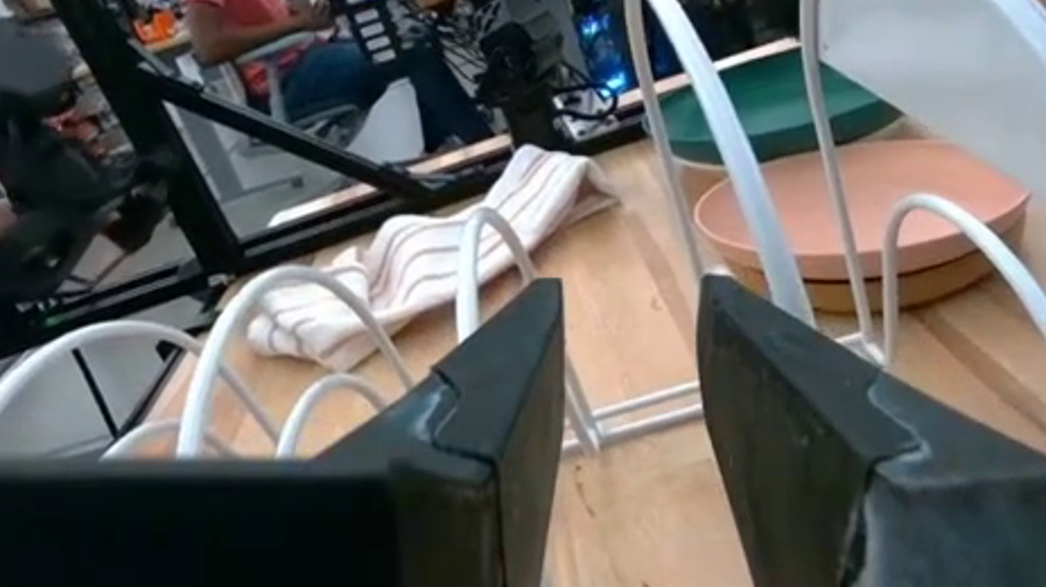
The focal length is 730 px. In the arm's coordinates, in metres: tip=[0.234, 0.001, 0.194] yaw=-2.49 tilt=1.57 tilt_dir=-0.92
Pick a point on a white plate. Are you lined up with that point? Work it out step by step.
White plate: pixel (986, 48)
Spot straight below the gripper: below the image
Error right in the image ≈ 0.079 m
Error up in the image ≈ 0.053 m
Image right, in the arm's axes = (cos(yaw), sin(yaw)) = (cos(-2.49), sin(-2.49)) = (-0.795, -0.606)
Image up, in the arm's axes = (-sin(yaw), cos(yaw)) = (0.606, -0.795)
Move = error right · image right + error up · image up = 0.079 · (-0.795, -0.606) + 0.053 · (0.606, -0.795) = (-0.031, -0.090) m
New position = tip + move = (0.234, 0.001) + (-0.031, -0.090) = (0.203, -0.089) m
Length of the move = √((-0.031)² + (-0.090)²) = 0.095 m
Lined up (within 0.02 m)? 0.095 ≥ 0.02, so no
